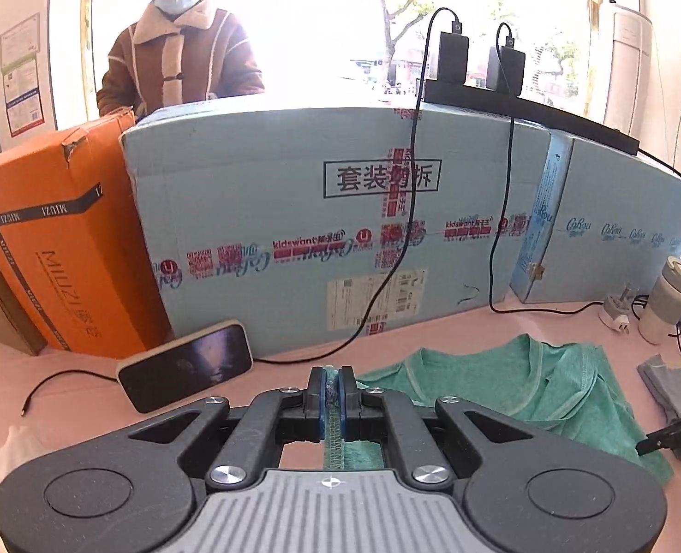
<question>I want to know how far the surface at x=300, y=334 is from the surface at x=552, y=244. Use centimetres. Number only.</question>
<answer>38</answer>
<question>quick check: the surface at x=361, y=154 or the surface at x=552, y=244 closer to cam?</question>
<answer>surface at x=361, y=154</answer>
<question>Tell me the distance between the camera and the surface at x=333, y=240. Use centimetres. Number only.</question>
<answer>34</answer>
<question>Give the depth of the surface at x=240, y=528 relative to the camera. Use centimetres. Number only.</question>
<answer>4</answer>
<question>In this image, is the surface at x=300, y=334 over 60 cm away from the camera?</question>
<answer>No</answer>
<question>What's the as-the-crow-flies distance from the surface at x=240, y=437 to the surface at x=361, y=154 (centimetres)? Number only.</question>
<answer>28</answer>
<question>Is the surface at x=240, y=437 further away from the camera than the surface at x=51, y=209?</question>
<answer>No</answer>
